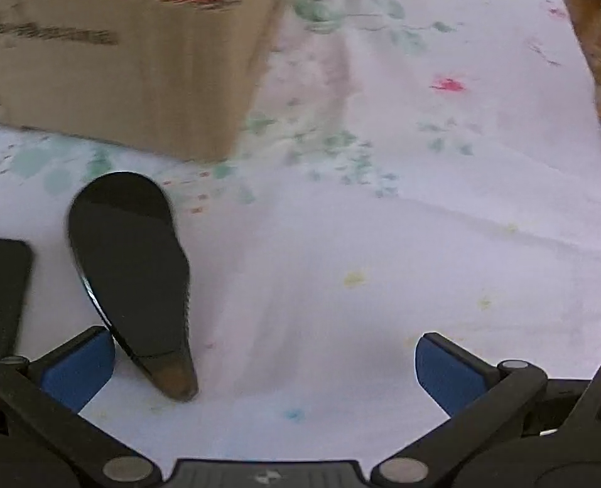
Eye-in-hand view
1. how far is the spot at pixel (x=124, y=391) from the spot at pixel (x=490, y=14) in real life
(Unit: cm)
30.6 centimeters
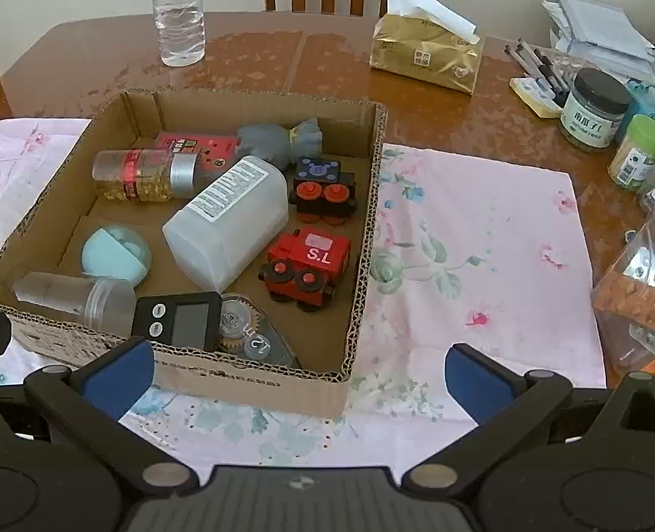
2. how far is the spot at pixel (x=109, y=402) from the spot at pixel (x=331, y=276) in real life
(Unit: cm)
20.7 centimeters
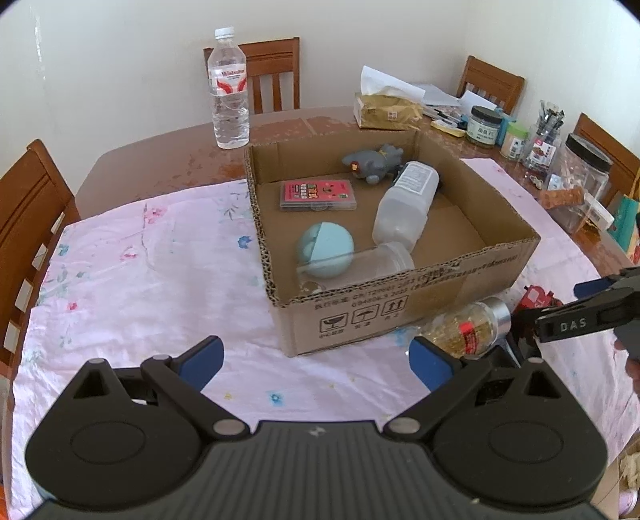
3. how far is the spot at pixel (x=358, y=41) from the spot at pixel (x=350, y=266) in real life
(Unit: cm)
130.4 centimeters
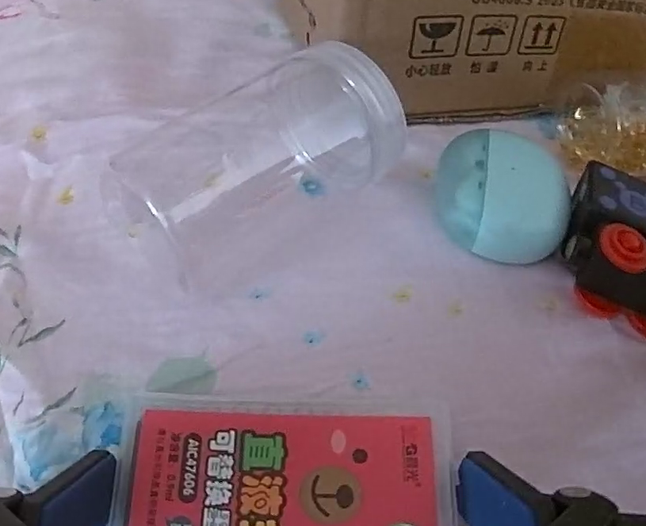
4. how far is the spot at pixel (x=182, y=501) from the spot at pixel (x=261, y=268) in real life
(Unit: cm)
8.2 centimeters
